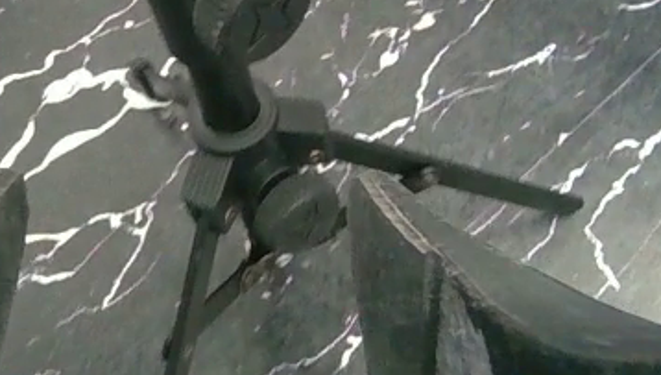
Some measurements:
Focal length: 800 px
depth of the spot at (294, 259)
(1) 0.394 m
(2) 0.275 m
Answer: 2
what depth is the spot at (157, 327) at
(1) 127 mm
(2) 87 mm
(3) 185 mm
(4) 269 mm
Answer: 4
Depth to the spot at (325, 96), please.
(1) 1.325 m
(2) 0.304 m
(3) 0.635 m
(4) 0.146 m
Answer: 2
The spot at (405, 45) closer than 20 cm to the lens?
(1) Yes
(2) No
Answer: 2
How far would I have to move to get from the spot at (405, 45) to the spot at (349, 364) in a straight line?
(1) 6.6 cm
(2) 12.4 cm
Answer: 2
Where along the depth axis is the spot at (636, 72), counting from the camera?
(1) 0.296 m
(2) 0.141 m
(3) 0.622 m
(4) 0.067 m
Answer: 1
